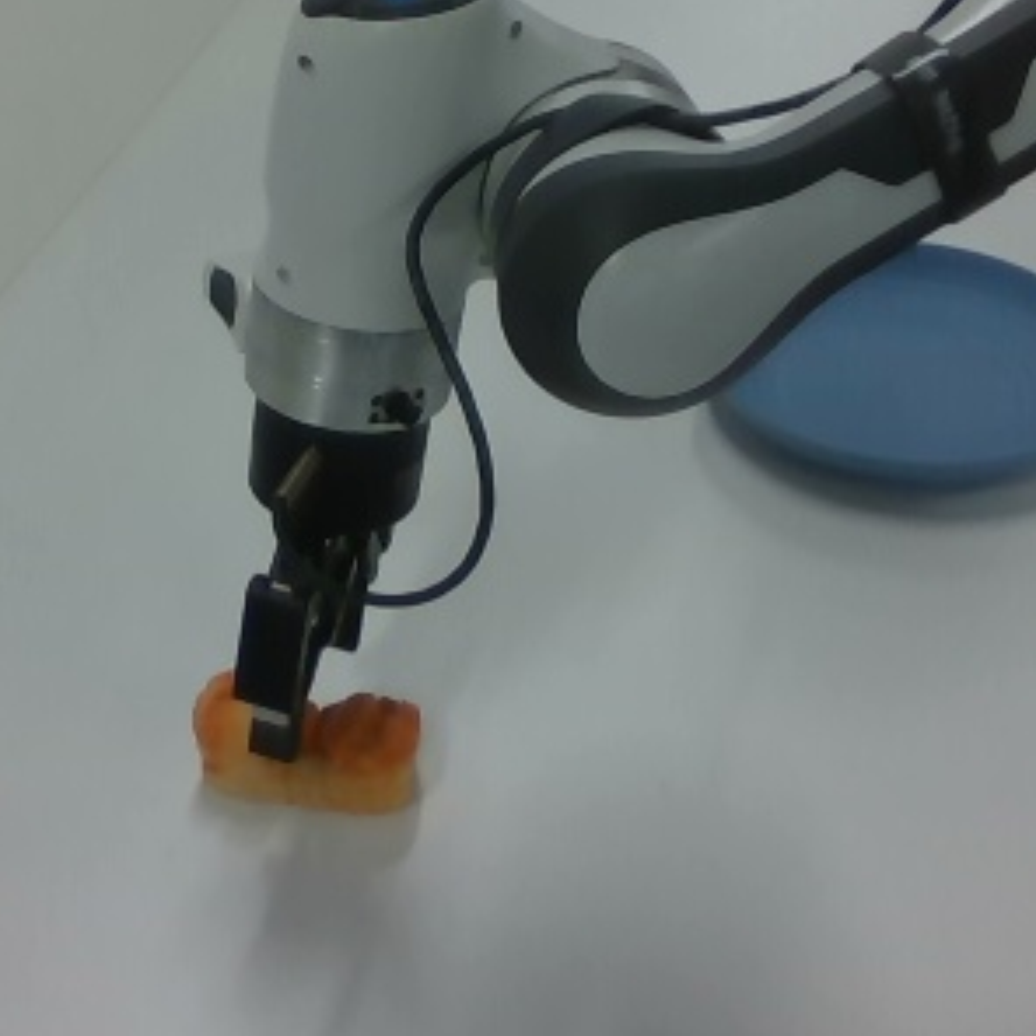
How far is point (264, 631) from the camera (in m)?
0.878
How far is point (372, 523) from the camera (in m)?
0.885
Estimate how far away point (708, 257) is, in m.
0.727
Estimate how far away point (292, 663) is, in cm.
87.9
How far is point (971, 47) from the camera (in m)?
0.724
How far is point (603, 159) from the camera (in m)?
0.750
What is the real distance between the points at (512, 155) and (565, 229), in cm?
7.0
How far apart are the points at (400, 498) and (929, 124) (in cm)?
26.9
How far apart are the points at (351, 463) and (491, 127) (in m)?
0.150
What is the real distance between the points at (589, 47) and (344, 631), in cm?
32.1
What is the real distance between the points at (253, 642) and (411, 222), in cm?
19.3
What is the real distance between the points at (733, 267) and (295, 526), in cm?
23.5
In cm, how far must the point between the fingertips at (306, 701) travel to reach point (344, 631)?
4.4
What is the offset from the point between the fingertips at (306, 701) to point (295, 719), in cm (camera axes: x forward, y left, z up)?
-5.6, 0.6, 0.0
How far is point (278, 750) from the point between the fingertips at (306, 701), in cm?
5.7
